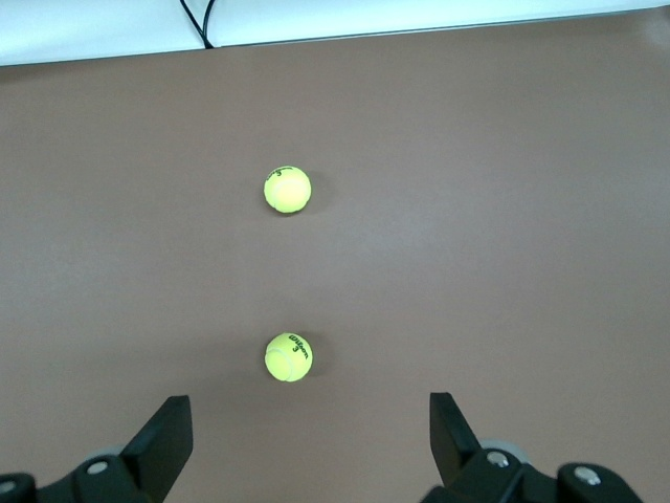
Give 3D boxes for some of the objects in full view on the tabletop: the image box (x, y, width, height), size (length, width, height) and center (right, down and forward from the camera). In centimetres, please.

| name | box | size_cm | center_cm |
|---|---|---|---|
| yellow tennis ball | [265, 332, 48, 50] | [6.4, 6.4, 6.1] | [-6.6, 15.1, 59.1] |
| yellow tennis ball | [264, 166, 47, 47] | [6.4, 6.1, 6.1] | [-6.8, -8.9, 60.1] |

